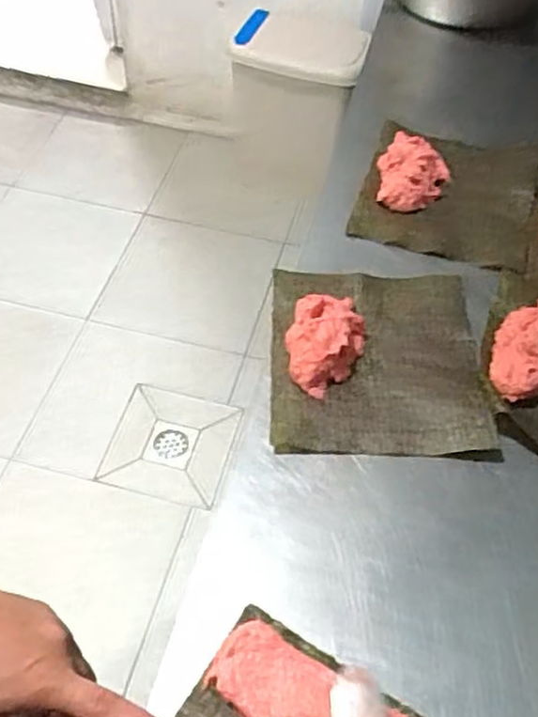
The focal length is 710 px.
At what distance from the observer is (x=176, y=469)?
1.482 meters

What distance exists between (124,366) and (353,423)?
42.49 inches

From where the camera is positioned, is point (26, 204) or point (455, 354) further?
point (26, 204)

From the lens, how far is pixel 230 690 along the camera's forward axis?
1.502ft

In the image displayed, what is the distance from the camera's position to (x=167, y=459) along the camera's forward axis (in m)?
1.487

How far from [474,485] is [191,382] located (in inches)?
42.91

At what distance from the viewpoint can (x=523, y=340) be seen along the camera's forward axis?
62.7cm

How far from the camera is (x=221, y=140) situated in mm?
2135

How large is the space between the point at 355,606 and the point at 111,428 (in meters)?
1.081

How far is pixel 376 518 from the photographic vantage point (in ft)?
1.794

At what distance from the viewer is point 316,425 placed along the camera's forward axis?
0.590m

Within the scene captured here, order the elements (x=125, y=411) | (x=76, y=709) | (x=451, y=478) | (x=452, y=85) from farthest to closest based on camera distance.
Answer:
(x=125, y=411) > (x=452, y=85) > (x=451, y=478) > (x=76, y=709)

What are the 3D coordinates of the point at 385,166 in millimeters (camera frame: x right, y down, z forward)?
(129, -212, 779)

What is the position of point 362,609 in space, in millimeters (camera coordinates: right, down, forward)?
(66, 177, 502)

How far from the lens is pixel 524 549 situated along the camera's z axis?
0.534m

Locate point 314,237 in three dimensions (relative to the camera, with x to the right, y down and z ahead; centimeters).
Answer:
(12.3, -33.0, 192.6)

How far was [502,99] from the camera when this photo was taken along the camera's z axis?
1.112 m

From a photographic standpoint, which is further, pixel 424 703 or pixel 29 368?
pixel 29 368

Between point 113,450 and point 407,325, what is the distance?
97.0 cm

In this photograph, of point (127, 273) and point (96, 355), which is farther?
point (127, 273)

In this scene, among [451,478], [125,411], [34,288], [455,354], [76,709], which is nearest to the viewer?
[76,709]

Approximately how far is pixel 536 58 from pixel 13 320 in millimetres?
1268

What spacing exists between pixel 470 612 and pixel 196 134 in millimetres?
1899
